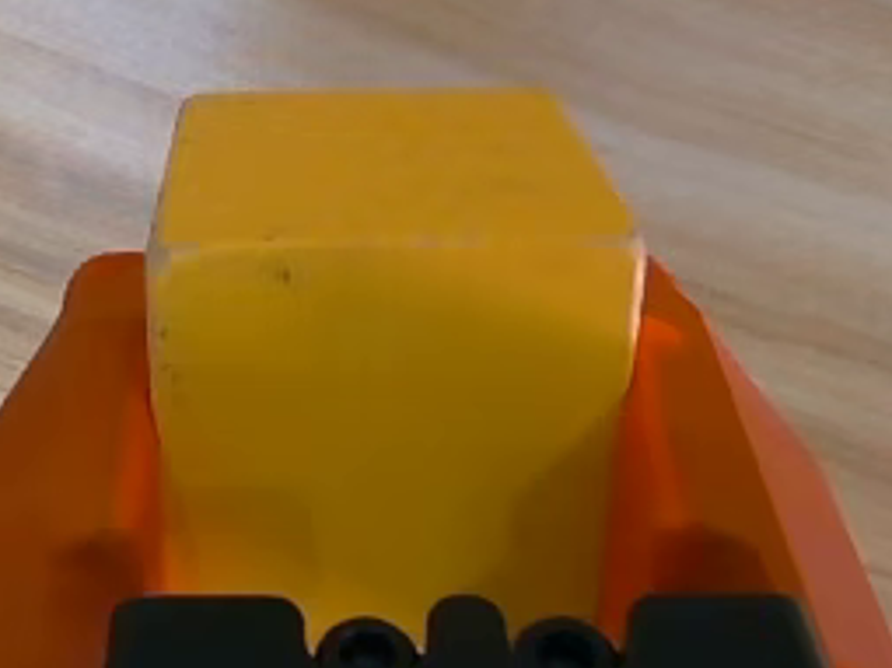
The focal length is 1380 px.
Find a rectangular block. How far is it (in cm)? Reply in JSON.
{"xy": [393, 278], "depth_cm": 11.1}
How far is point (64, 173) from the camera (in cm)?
22.4
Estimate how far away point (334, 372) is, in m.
0.115
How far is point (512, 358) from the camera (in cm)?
11.5
